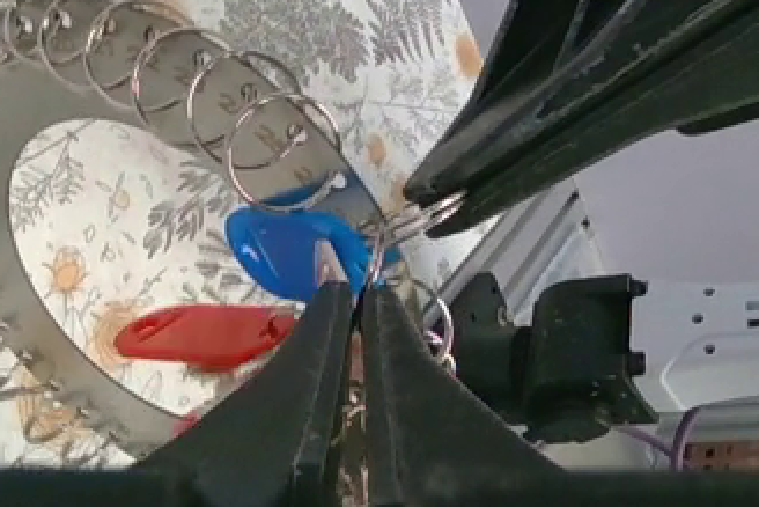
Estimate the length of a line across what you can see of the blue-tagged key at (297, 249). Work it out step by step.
Real span ≈ 1.7 cm
Opposite edges: (296, 299), (299, 211)
Span in pixels = √((299 − 296)² + (299 − 211)²) = 88 px
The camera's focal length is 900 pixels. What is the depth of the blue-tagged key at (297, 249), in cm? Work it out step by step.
Depth = focal length × real span / span in pixels = 900 × 1.7 / 88 = 17.4 cm
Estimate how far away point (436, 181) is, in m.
0.164
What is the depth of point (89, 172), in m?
0.419
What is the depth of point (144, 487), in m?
0.035
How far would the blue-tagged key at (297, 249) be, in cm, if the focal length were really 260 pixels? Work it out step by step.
Depth = focal length × real span / span in pixels = 260 × 1.7 / 88 = 5.0 cm
